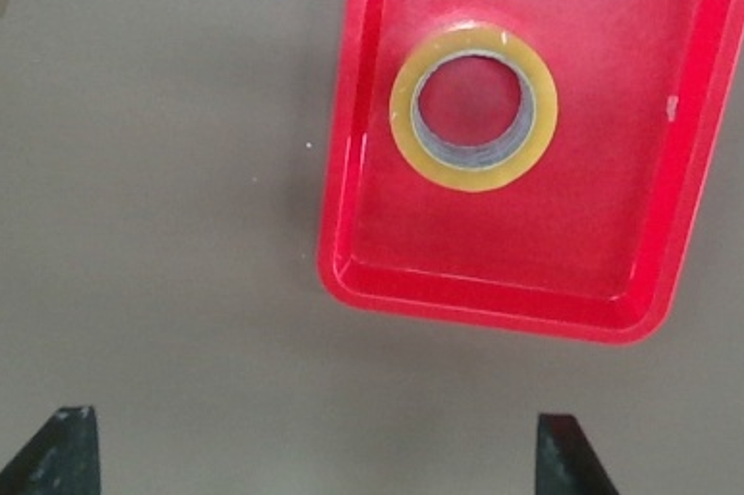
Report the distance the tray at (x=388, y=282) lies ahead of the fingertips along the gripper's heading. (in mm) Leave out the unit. 401
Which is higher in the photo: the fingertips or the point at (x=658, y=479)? the fingertips
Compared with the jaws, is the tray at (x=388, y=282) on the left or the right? right
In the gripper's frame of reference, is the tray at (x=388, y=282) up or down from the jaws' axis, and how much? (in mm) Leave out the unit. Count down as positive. 81
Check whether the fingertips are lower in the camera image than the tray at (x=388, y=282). yes
